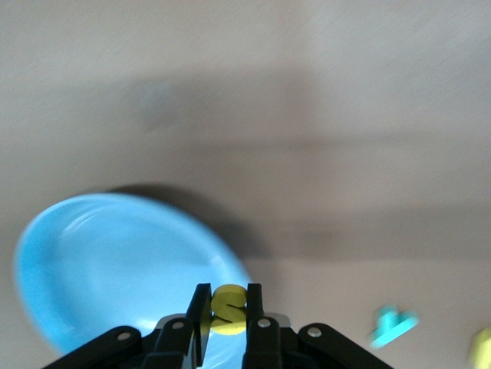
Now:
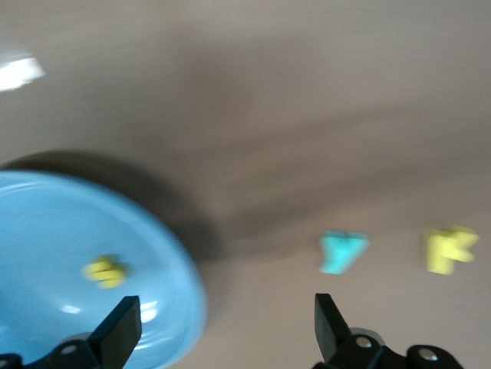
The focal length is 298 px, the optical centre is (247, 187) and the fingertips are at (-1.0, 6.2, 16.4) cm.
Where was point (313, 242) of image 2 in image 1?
[369, 312]
